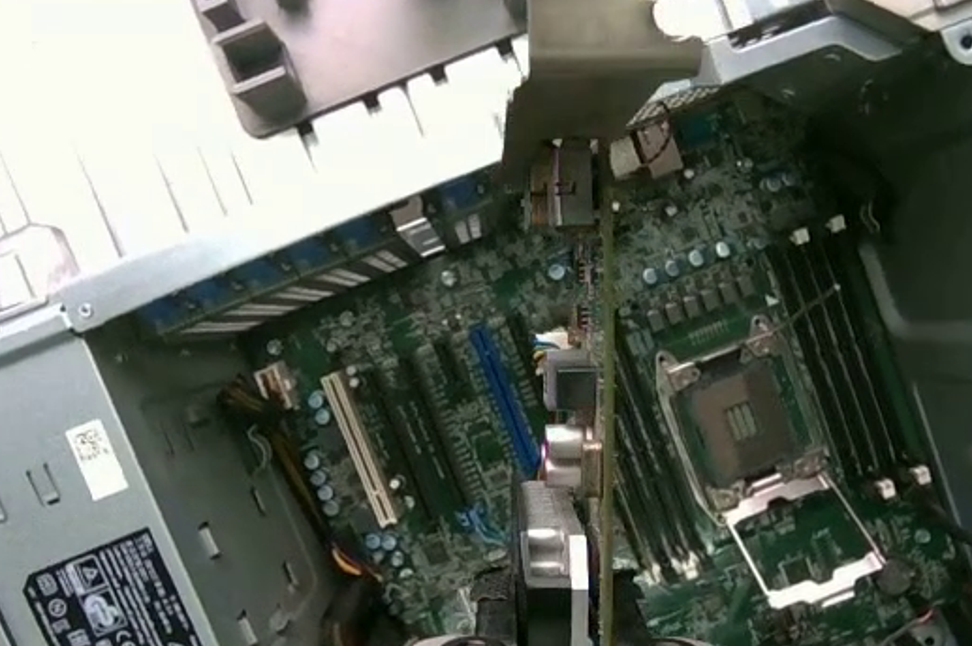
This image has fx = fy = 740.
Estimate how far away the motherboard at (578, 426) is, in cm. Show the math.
Actual size ~ 32.1 cm
Endpoints: (316, 497), (886, 343)
Size in the image = sqrt((886 - 316)**2 + (497 - 343)**2) = 590 px
Distance from the camera = focal length * actual size / size in the image = 740 * 32.1 / 590 = 40.3 cm
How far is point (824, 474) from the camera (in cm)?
39.7
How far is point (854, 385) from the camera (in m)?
0.404
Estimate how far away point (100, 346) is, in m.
0.260
